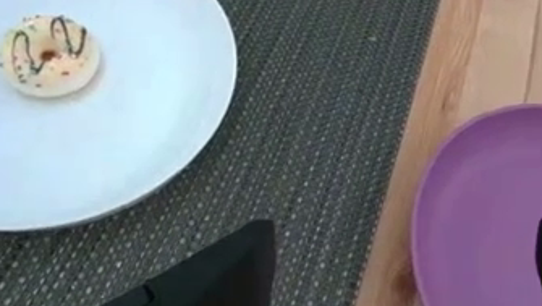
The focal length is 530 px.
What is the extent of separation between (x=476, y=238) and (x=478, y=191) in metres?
0.03

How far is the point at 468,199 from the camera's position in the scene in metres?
0.29

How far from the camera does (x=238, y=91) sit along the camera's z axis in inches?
12.69

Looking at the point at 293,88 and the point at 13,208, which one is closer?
the point at 13,208

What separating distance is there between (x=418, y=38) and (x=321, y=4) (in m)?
0.07

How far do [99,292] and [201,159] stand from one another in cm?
8.3

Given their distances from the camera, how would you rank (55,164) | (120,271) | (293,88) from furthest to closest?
(293,88) → (55,164) → (120,271)

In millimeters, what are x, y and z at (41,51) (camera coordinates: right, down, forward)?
(-119, -54, 300)

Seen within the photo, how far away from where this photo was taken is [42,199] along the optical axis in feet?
0.91

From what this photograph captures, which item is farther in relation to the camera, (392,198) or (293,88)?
(293,88)

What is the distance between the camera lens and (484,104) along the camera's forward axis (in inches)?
13.03

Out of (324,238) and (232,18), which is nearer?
(324,238)

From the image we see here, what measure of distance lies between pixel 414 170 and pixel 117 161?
0.539ft

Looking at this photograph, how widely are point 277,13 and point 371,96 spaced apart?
0.09 m

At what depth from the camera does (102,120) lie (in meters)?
0.30

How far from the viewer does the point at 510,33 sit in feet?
1.20

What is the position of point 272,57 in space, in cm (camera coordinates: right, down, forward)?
(0.2, -6.0, 33.7)

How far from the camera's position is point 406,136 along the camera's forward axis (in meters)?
0.31

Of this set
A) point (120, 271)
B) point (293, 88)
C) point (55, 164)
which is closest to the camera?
point (120, 271)

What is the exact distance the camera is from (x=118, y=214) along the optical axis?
281 millimetres

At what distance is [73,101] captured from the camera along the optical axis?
0.31 m

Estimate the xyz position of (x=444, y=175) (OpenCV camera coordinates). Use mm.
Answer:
(98, 13, 284)

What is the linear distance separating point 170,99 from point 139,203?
62mm
